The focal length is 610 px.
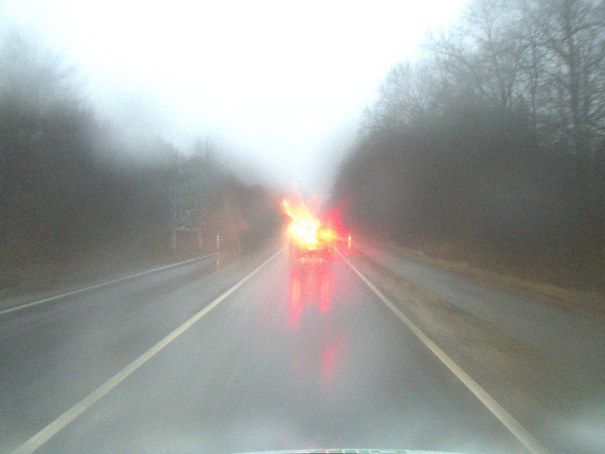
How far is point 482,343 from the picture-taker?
26.3 ft

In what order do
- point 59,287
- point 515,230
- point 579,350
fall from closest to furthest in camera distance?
point 579,350, point 59,287, point 515,230

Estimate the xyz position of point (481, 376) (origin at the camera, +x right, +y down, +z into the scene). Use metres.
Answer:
(1.83, 1.46, 6.19)

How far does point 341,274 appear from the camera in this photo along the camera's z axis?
74.8ft

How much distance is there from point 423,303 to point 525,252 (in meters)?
15.0

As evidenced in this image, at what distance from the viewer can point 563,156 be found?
79.4 ft

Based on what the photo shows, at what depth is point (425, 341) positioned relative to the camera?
8.43m

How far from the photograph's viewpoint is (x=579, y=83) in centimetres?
2005

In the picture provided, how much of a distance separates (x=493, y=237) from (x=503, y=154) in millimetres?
3968

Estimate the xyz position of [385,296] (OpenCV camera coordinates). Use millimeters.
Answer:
(1794, 1425, 13164)

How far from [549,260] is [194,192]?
24.2 m

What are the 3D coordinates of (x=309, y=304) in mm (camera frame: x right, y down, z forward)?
(265, 2756, 22707)

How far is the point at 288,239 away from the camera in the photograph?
22823mm

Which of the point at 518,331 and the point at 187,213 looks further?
the point at 187,213

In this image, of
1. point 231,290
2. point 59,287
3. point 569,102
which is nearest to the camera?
point 231,290

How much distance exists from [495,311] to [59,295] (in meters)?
8.83

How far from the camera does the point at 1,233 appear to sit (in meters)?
29.6

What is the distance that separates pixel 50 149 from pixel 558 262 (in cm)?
2273

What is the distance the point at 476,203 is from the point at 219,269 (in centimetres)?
1643

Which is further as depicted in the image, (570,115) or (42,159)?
(42,159)

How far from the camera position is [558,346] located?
7682 mm

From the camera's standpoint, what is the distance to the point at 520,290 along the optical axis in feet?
47.4
